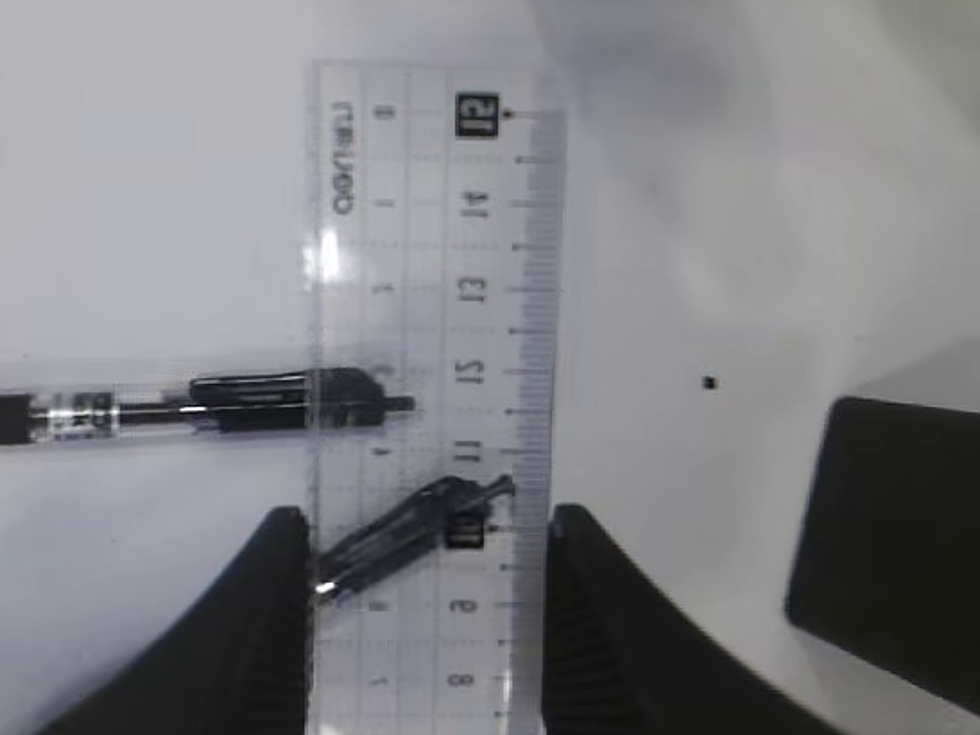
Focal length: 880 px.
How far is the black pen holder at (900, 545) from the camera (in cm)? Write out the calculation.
Real span ≈ 7.3 cm
Opposite edges: (891, 672), (922, 407)
Span in the image = √((922 − 891)² + (672 − 407)²) = 267 px
Distance = focal length × real span ÷ span in the image = 880 × 7.3 ÷ 267 = 24.1 cm
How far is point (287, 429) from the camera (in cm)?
22.5
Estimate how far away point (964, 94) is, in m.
0.29
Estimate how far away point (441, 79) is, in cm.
10.3
